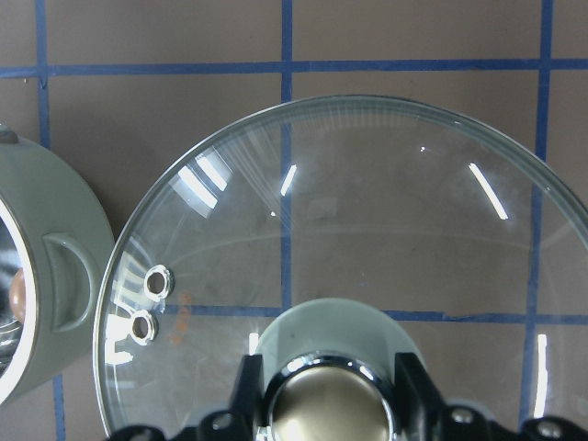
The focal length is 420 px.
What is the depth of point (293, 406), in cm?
13.7
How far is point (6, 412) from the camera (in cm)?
45.7
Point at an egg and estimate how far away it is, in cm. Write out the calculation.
Position in the image: (16, 293)
Endpoints: (16, 272), (16, 318)
Size in pixels = 318 - 272 = 46 px
Actual size ≈ 4.0 cm
Distance = focal length × actual size / size in pixels = 420 × 4.0 / 46 = 36.5 cm
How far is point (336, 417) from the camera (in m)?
0.14
